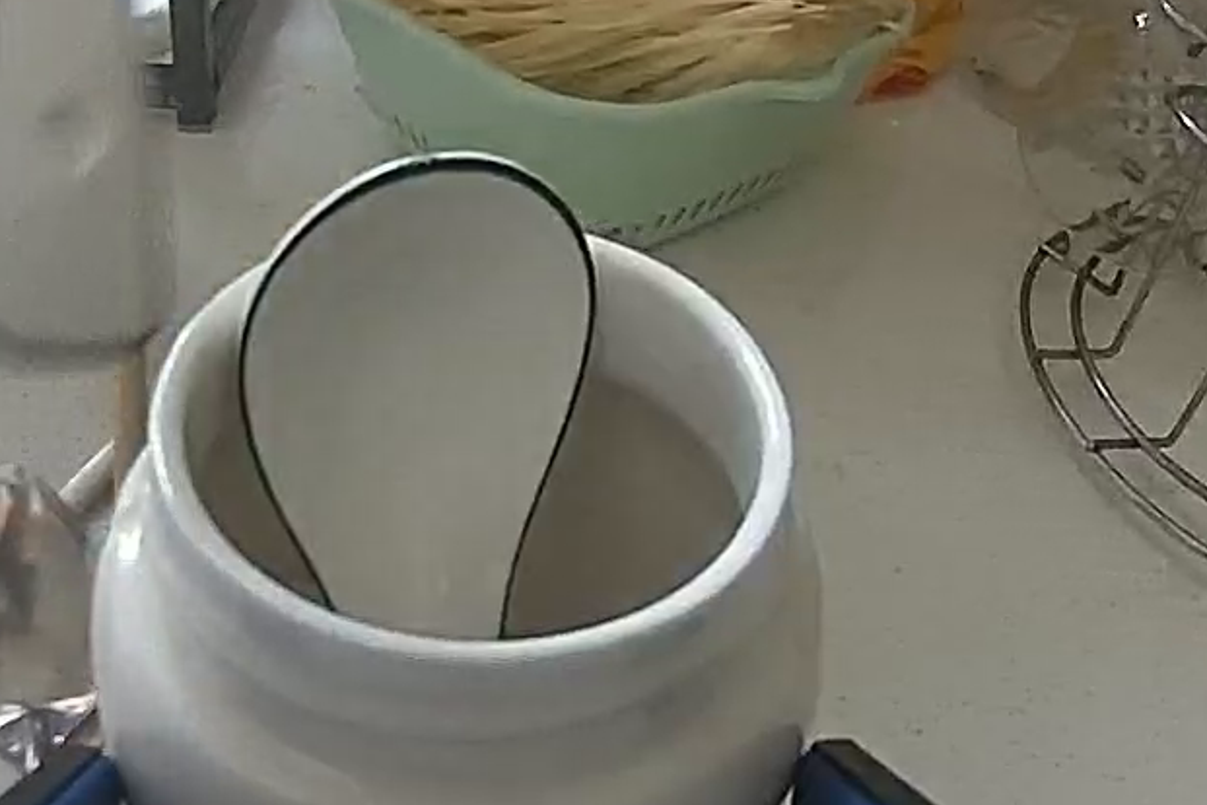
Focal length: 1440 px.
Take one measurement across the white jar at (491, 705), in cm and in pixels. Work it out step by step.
Actual size ≈ 6.7 cm
Edges: (105, 740), (817, 677)
Size in the image = √((817 − 105)² + (740 − 677)²) = 715 px
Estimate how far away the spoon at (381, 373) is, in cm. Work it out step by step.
Actual size ≈ 3.3 cm
Edges: (243, 328), (565, 434)
Size in the image = √((565 − 243)² + (434 − 328)²) = 339 px
Distance from the camera = focal length × actual size / size in the image = 1440 × 3.3 / 339 = 14.0 cm
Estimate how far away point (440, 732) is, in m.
0.114
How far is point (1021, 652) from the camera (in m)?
0.282
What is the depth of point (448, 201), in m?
0.133
